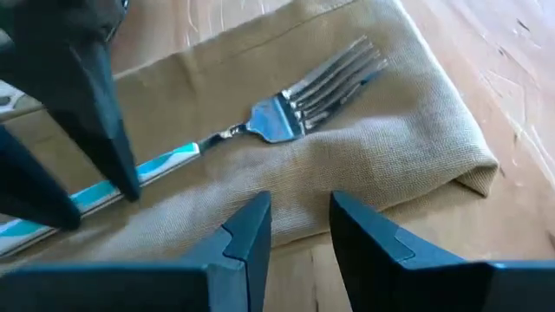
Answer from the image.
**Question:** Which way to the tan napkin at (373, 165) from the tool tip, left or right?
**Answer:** Right.

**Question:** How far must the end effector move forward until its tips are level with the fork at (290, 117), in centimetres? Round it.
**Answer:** Approx. 4 cm.

